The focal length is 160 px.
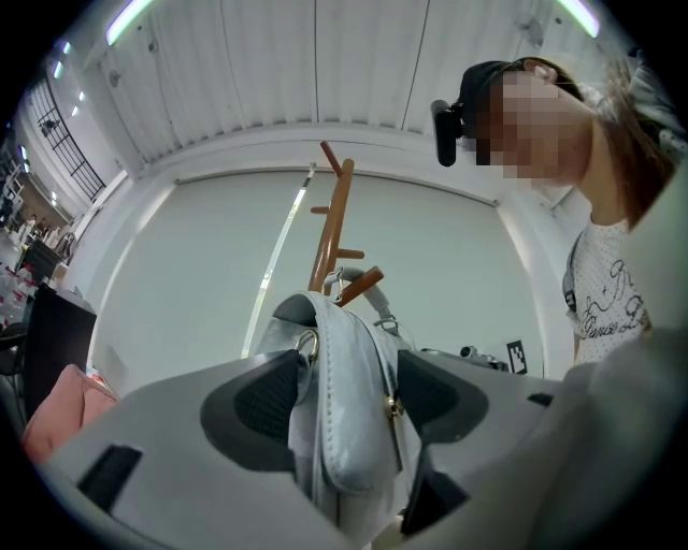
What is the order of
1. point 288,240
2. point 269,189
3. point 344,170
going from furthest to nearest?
point 269,189
point 288,240
point 344,170

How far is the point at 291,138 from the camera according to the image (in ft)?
3.532

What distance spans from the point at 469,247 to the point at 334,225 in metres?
1.035

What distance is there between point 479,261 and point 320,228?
1009mm

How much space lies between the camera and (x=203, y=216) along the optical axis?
957 mm

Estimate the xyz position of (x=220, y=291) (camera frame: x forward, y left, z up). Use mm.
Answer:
(700, 632, -91)

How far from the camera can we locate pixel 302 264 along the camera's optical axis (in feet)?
2.576

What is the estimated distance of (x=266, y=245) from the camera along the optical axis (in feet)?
2.740

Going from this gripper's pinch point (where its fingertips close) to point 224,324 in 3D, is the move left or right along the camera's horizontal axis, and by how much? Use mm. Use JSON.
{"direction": "left", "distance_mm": 568}

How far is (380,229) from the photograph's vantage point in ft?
3.018

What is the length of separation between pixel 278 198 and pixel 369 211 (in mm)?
634

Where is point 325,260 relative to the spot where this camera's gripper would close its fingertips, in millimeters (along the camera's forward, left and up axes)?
(132, 39, 73)

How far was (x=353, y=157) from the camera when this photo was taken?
1.137 m

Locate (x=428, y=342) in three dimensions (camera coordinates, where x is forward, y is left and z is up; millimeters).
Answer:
(638, -362, -302)

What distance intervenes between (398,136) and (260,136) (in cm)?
116.4

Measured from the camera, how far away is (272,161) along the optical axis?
1.167 metres

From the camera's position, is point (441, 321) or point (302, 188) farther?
point (302, 188)

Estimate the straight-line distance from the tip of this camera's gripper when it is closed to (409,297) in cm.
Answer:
69.1

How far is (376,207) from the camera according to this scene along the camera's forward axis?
1.009 meters

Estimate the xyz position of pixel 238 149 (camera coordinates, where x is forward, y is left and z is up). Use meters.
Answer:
(1.109, 0.990, 1.140)

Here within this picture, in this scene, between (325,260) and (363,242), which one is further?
(363,242)

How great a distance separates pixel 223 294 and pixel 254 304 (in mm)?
197

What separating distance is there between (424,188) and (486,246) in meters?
0.663

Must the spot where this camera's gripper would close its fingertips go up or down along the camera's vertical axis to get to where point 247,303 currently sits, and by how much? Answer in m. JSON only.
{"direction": "down", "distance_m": 0.085}

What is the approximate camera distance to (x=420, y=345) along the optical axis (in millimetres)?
632

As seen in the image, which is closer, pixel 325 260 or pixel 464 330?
pixel 325 260

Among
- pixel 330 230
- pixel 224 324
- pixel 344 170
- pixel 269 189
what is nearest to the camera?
pixel 330 230
